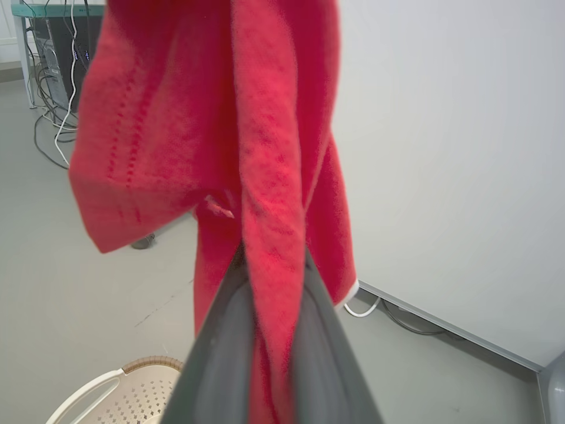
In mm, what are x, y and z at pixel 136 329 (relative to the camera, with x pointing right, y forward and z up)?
(-301, 580, -242)

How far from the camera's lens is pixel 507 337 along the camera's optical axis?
0.539m

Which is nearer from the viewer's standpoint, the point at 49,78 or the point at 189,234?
the point at 189,234

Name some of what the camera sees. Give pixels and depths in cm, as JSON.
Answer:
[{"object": "basket", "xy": [120, 391], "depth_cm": 37.8}]

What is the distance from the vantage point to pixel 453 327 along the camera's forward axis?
589mm

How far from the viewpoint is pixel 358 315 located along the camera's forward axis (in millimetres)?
676

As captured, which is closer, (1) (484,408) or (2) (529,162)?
(2) (529,162)

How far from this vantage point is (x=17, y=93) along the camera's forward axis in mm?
1637

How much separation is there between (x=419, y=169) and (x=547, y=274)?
0.261 metres

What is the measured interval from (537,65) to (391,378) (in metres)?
0.566

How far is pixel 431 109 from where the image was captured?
1.427ft

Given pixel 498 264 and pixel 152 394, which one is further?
pixel 498 264

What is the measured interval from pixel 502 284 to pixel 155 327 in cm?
66.3

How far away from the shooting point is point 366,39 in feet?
1.425

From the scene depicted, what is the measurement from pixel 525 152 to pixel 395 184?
18.6cm

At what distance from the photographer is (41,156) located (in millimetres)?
1088

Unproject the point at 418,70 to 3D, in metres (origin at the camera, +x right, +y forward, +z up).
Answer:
(0.200, 0.421, 0.207)

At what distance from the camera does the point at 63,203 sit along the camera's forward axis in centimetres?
87.7
